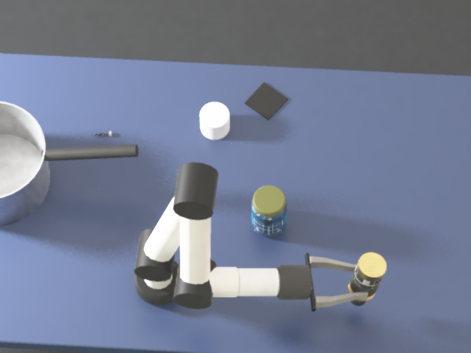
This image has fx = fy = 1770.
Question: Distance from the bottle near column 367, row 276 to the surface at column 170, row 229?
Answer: 0.35 meters

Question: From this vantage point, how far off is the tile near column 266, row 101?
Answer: 3.32 meters

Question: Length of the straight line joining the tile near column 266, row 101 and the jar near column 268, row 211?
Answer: 0.29 meters

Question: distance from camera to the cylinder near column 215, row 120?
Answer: 3.25 meters

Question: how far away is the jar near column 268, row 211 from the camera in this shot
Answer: 3.11 meters

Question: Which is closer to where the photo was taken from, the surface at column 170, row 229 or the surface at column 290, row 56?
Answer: the surface at column 170, row 229

